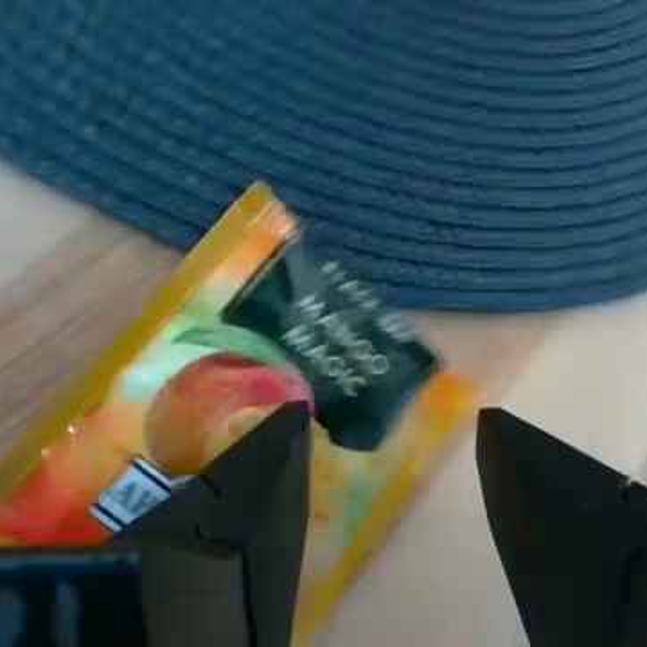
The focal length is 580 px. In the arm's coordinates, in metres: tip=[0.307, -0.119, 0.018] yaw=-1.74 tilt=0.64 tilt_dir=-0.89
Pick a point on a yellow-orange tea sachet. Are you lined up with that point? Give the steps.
Yellow-orange tea sachet: at (239, 381)
Going straight down, the gripper lands at: (374, 428)
Offset right in the picture ≈ -0.028 m
Offset up in the picture ≈ 0.009 m
Picture right, in the arm's axes = (cos(yaw), sin(yaw)) = (cos(-1.74), sin(-1.74)) = (-0.168, -0.986)
Picture up, in the arm's axes = (-sin(yaw), cos(yaw)) = (0.986, -0.168)
Move = offset right × picture right + offset up × picture up = -0.028 × (-0.168, -0.986) + 0.009 × (0.986, -0.168) = (0.014, 0.026) m
Target = tip + move = (0.307, -0.119) + (0.014, 0.026) = (0.321, -0.093) m
Distance to move = √(0.014² + 0.026²) = 0.030 m
Lined up (within 0.02 m)? 0.030 ≥ 0.02, so no
